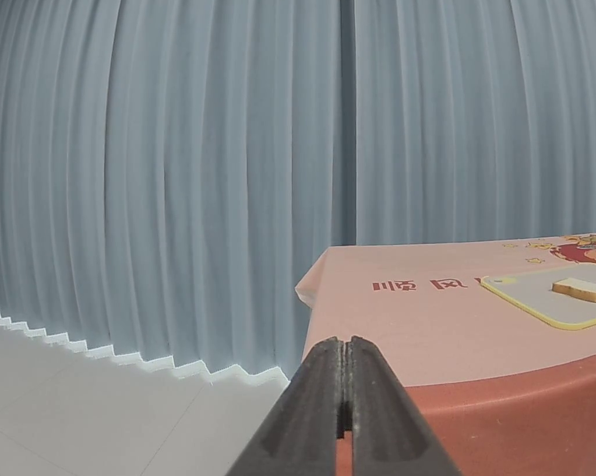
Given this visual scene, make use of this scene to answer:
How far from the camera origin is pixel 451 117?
1088 mm

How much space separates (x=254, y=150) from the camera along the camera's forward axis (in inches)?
49.85

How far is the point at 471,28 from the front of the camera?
3.323 feet

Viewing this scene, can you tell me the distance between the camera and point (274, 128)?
1224mm

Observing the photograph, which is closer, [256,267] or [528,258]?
[528,258]

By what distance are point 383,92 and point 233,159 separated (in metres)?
0.716

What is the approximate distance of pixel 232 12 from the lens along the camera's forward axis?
1.160 metres

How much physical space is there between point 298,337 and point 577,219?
1470 mm

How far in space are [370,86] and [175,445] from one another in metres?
1.600

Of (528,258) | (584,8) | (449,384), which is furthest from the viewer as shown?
(584,8)

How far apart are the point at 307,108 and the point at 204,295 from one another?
0.968 m

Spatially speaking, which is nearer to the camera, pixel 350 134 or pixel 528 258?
pixel 528 258

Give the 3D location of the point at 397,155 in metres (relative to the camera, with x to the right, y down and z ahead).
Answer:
(0.411, -0.341, 1.168)

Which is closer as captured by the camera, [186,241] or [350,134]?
[350,134]

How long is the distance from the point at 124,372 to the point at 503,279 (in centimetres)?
173.1

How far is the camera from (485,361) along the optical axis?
22.6cm

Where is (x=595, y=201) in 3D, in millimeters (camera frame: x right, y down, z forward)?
(1437, -125, 1043)

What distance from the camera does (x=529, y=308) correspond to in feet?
0.971

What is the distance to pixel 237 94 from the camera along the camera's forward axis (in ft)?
4.003

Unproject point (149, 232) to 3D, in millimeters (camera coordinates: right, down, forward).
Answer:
(-720, -13, 1409)

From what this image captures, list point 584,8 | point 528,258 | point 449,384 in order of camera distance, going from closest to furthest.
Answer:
1. point 449,384
2. point 528,258
3. point 584,8

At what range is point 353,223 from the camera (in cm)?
121.3

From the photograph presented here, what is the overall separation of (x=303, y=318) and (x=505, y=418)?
1183 mm
